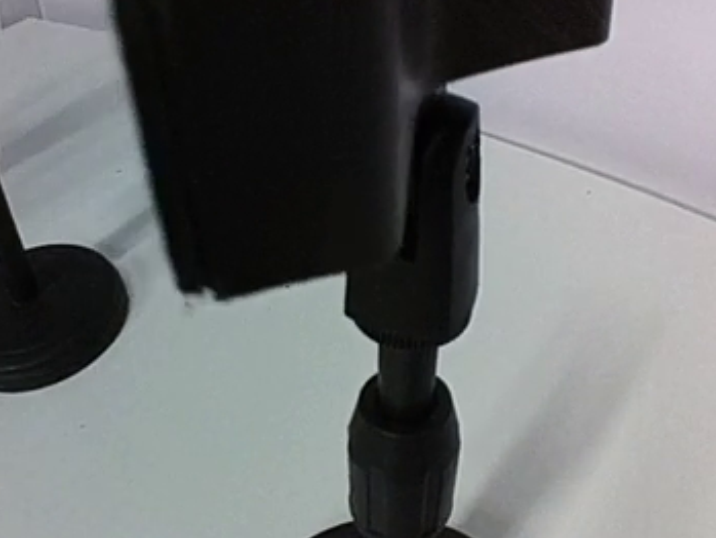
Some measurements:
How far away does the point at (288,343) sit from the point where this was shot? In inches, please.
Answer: 14.2
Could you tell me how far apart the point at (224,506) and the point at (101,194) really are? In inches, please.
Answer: 10.9
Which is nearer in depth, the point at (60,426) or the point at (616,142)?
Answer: point at (60,426)
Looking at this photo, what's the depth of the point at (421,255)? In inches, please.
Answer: 4.2
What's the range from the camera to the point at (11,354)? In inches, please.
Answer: 13.3
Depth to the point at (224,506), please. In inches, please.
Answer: 11.3
